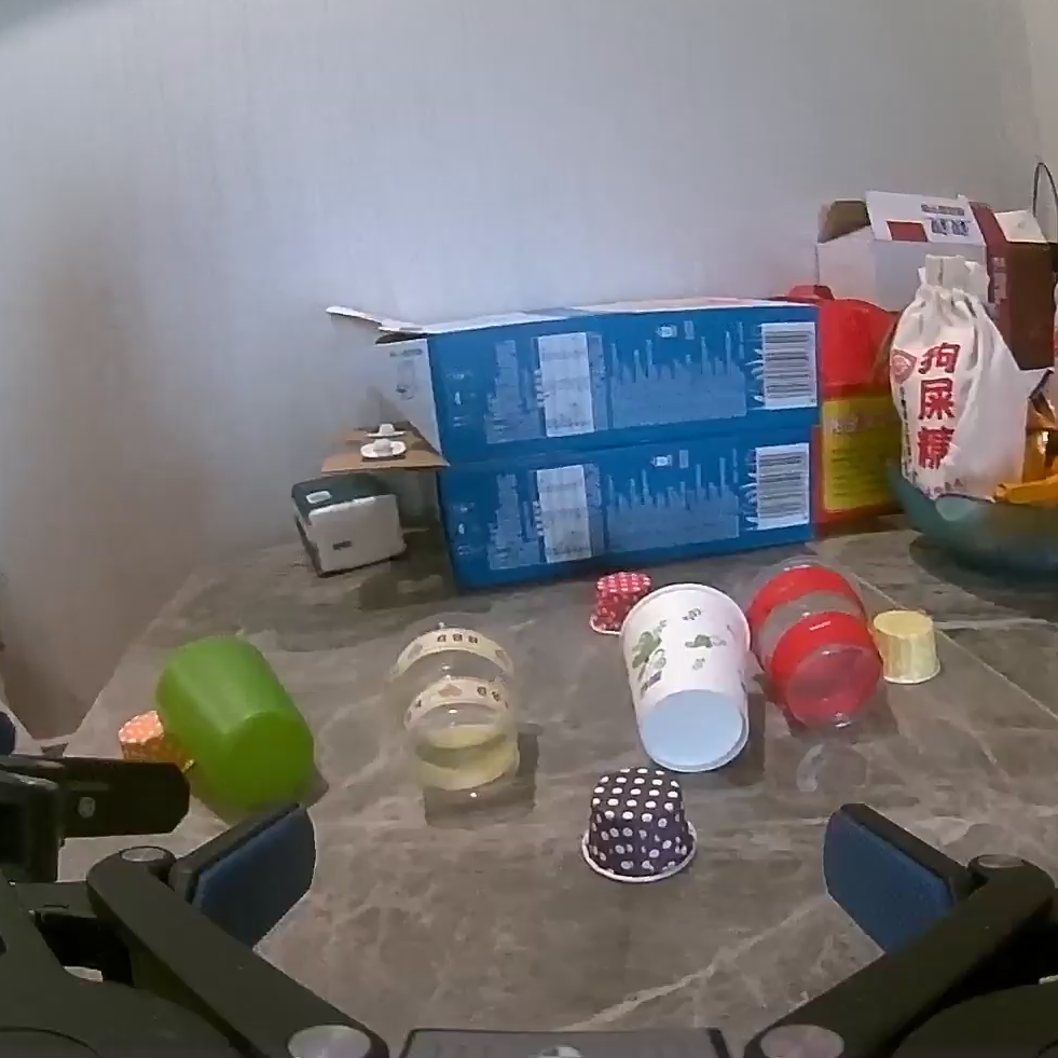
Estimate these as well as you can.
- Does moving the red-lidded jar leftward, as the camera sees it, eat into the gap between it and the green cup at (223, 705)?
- Yes.
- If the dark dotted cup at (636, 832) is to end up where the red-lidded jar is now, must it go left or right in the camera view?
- Right.
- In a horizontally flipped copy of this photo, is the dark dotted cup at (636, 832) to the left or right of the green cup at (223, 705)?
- Left.
